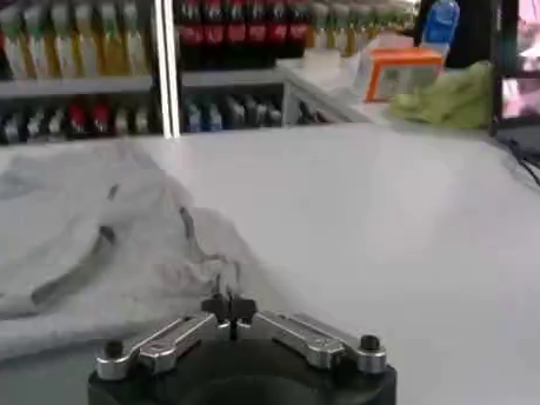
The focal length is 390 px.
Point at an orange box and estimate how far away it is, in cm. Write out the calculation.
Location: (397, 70)
Edges: (356, 75), (438, 72)
Size in pixels = sqrt((438 - 356)^2 + (75 - 72)^2) = 82 px
Actual size: about 16.0 cm
Depth = focal length * actual size / size in pixels = 390 * 16.0 / 82 = 76.1 cm
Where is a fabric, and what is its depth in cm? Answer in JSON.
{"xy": [33, 259], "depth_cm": 31.1}
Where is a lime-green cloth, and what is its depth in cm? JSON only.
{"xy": [452, 104], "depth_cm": 66.3}
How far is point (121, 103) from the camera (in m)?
1.468
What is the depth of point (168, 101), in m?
1.220
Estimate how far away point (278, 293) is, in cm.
31.8
